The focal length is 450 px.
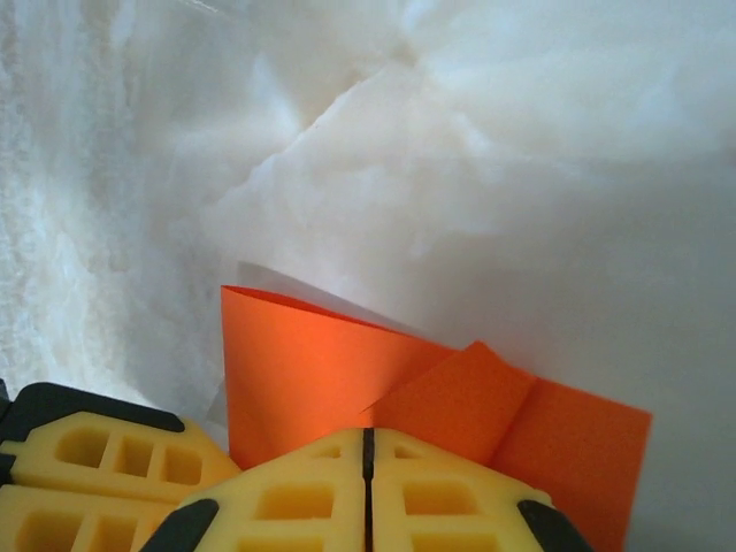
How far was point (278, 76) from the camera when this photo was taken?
4.23 inches

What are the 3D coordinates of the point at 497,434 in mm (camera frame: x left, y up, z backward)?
(-22, -26, -76)

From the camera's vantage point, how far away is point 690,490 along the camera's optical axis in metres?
0.061

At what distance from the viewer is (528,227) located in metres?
0.072

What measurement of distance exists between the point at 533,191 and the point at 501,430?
0.040 meters

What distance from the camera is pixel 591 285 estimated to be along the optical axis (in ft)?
0.219

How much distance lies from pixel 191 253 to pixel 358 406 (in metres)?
0.077

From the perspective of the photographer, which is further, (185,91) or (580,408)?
(185,91)

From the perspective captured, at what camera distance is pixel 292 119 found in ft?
0.347

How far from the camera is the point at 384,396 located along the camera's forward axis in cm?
9.2

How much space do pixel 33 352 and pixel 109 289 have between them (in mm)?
134

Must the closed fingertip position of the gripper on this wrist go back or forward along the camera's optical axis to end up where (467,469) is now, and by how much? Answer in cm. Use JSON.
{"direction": "back", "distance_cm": 2.1}

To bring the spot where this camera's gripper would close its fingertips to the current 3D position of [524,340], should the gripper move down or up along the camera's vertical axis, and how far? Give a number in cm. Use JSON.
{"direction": "up", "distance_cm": 2.5}

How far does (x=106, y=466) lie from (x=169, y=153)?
3.67 inches

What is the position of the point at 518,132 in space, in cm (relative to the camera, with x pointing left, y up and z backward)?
(-2.4, 2.4, -7.2)

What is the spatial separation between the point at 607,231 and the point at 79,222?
216 millimetres

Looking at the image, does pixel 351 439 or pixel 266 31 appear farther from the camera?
pixel 266 31

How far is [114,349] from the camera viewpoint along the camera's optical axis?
18.8 cm

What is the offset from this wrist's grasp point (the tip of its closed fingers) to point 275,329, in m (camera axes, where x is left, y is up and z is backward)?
(0.024, 0.023, -0.020)

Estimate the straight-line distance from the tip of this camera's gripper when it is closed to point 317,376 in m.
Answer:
0.021

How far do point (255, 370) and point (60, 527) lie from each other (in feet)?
0.170

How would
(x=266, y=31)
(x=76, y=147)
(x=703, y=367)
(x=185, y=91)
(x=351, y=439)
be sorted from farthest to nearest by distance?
(x=76, y=147), (x=185, y=91), (x=266, y=31), (x=351, y=439), (x=703, y=367)

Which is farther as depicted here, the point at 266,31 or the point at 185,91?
the point at 185,91

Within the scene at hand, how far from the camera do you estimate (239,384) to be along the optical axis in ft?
0.418

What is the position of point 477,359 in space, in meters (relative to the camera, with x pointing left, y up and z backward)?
(-0.019, -0.013, -0.077)

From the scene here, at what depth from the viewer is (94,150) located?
18.4 cm

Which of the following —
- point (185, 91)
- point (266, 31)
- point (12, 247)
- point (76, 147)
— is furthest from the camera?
point (12, 247)
